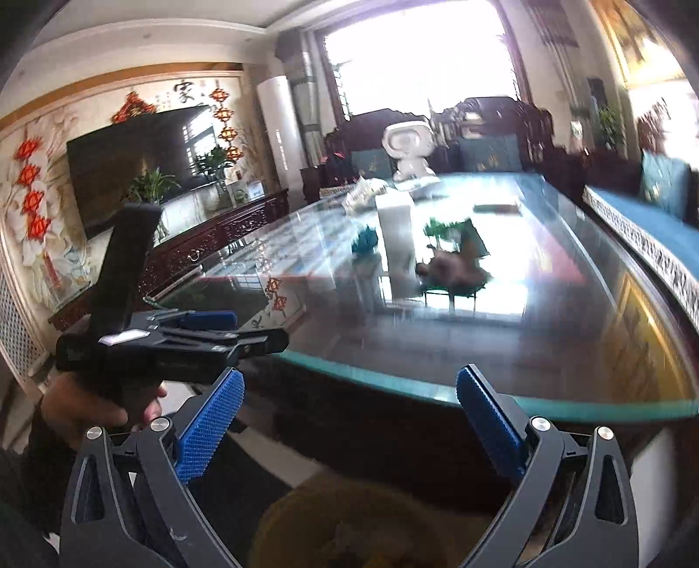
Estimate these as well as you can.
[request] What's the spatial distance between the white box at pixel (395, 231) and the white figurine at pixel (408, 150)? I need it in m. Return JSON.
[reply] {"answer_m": 0.98}
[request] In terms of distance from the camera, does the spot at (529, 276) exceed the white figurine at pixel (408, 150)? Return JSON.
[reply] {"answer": false}
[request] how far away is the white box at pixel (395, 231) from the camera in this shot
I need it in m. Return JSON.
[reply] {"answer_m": 0.38}
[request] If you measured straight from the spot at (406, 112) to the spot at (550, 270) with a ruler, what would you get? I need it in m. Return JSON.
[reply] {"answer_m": 2.50}
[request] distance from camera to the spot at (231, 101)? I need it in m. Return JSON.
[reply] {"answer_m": 2.08}
